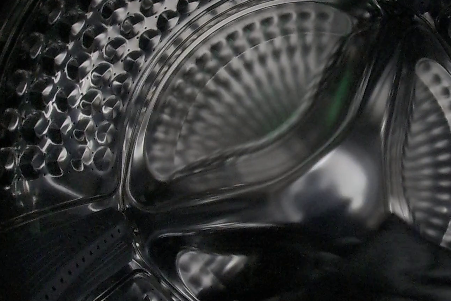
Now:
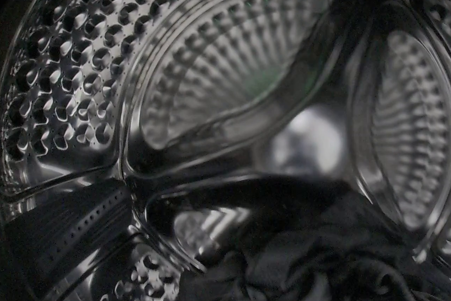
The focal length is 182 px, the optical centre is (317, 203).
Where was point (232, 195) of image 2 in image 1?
[246, 240]
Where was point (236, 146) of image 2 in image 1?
[253, 188]
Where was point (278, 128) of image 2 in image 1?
[302, 169]
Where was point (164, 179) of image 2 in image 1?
[169, 214]
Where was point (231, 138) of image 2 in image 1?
[247, 178]
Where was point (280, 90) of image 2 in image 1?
[302, 123]
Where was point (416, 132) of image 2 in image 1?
[438, 167]
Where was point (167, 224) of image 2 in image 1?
[170, 263]
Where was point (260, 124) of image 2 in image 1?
[279, 161]
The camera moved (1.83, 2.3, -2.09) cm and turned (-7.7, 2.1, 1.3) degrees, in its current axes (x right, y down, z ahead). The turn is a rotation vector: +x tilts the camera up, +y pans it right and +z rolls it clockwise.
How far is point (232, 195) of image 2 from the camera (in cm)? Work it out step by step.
Match in image 1: (246, 240)
Lens distortion: too large to triangulate
Depth by eye ≈ 18.4 cm
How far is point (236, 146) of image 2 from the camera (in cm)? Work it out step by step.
Match in image 1: (253, 188)
Lens distortion: too large to triangulate
Depth by eye ≈ 16.6 cm
